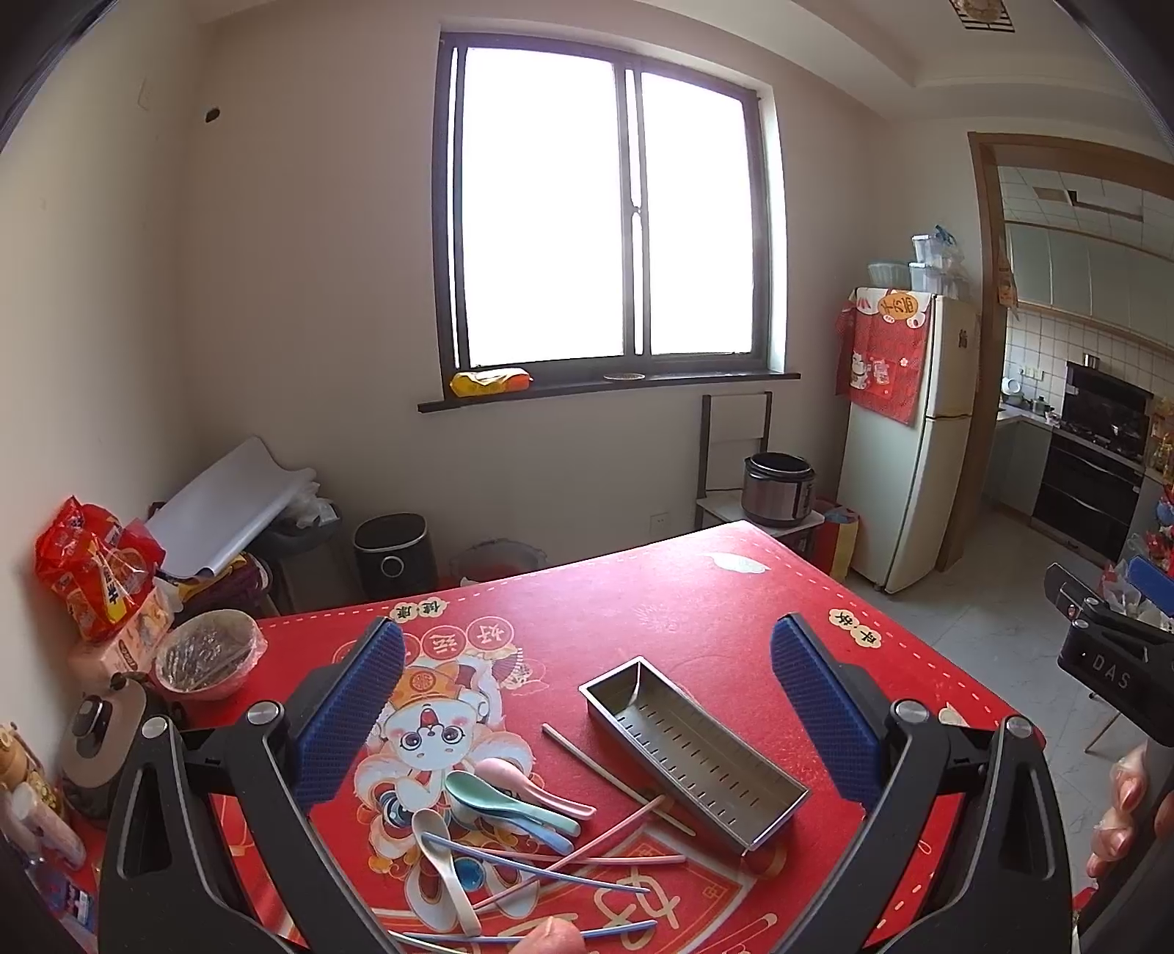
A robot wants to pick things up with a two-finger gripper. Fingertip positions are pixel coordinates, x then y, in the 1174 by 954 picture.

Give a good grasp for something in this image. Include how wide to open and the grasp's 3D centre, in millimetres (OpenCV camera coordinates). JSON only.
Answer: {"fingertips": [[503, 834], [544, 777]], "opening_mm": 84, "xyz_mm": [-60, 327, 382]}

